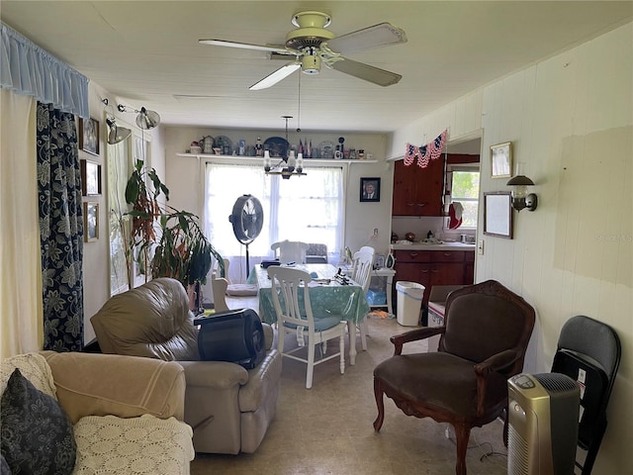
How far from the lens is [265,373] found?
8.09ft

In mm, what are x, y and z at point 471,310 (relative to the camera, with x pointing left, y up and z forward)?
(-998, -469, 2725)

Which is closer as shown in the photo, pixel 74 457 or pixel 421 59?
pixel 74 457

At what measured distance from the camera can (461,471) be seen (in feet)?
7.12

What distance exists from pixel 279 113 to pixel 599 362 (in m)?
3.42

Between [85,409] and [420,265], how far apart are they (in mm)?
4396

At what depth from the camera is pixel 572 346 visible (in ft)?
7.04

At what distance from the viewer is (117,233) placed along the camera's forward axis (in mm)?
3838

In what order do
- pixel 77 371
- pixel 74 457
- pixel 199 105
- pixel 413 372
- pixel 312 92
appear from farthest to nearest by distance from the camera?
pixel 199 105 > pixel 312 92 > pixel 413 372 > pixel 77 371 > pixel 74 457

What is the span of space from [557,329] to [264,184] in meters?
4.04

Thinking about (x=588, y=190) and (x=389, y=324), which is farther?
(x=389, y=324)

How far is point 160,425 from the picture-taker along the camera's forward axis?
185cm

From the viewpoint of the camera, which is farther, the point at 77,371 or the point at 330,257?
the point at 330,257

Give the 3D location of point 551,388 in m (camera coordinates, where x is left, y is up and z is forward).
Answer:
(-0.99, -0.64, 1.79)

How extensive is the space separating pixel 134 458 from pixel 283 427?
1.22 meters

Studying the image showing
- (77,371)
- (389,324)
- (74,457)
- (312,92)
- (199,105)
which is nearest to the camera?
(74,457)

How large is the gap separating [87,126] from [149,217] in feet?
3.17

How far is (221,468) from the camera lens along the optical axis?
7.48 feet

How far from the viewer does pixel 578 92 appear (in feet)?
7.31

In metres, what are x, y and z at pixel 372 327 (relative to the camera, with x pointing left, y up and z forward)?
(-0.64, -1.03, 4.87)

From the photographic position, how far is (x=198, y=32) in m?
2.09

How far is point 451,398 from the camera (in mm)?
2234

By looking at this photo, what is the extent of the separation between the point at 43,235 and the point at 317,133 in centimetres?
388
